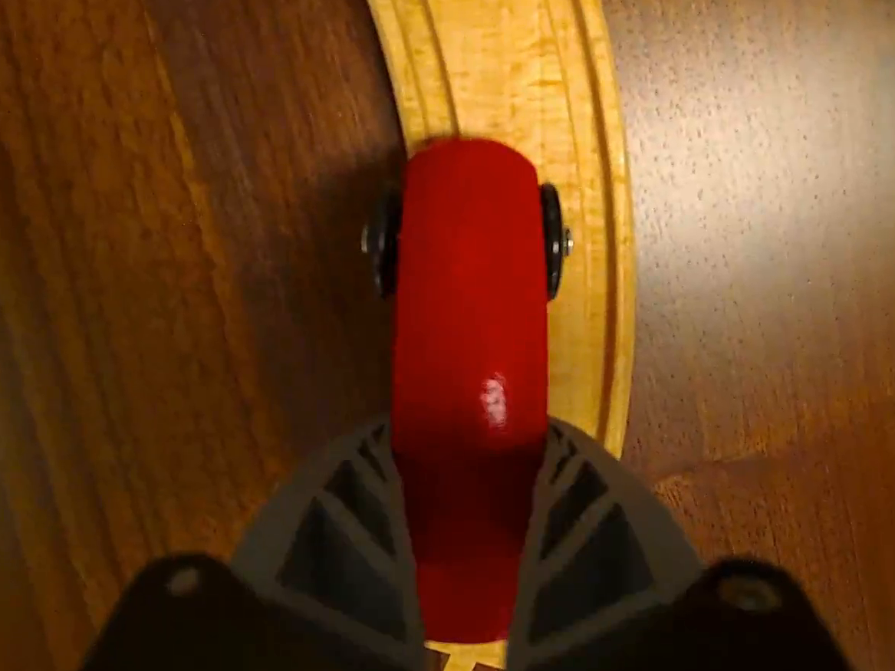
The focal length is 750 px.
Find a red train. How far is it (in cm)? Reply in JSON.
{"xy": [465, 320], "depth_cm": 10.8}
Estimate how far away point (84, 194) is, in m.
0.143
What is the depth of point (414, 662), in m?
0.071
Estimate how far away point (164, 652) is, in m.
0.066
